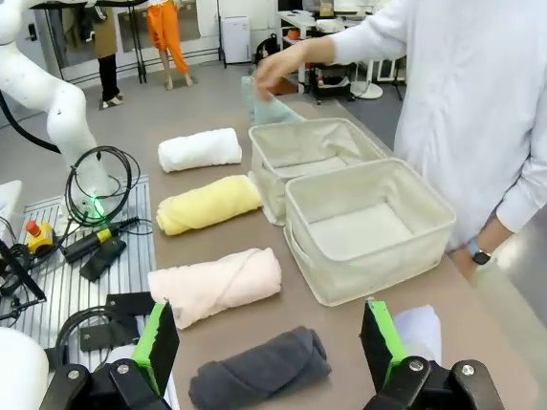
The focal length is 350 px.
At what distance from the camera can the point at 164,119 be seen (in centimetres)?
302.0

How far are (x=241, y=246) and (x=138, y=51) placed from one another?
391.7 cm

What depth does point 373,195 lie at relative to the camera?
0.784 meters

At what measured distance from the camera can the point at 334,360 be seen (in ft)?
1.738

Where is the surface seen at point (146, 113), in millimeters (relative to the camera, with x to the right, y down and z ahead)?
(-1234, -896, 3155)

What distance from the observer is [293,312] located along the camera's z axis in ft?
1.988

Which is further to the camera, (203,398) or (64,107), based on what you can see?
(64,107)

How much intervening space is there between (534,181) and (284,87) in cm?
317.3

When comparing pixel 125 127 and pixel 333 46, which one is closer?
pixel 333 46

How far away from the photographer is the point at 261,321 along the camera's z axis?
0.592 m

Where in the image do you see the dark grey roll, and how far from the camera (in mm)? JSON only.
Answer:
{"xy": [258, 373], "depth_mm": 452}

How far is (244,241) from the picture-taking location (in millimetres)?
737

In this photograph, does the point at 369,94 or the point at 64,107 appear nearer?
the point at 64,107

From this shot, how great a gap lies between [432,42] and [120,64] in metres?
4.172

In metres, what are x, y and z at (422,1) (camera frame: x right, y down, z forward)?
(0.309, -0.424, 0.590)

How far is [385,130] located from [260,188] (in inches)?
92.38

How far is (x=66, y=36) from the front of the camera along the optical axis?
299.9 cm

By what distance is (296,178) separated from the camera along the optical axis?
680 mm
